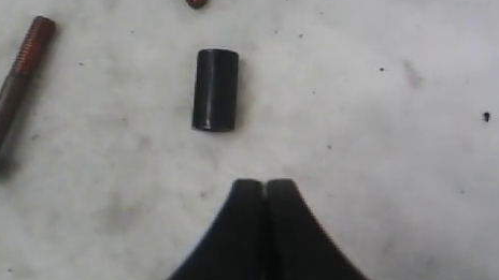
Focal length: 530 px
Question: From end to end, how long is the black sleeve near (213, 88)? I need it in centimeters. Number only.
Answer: 3.2

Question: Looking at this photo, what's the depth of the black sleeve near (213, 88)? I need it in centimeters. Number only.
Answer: 20.3

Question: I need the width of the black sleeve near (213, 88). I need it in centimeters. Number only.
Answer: 1.7

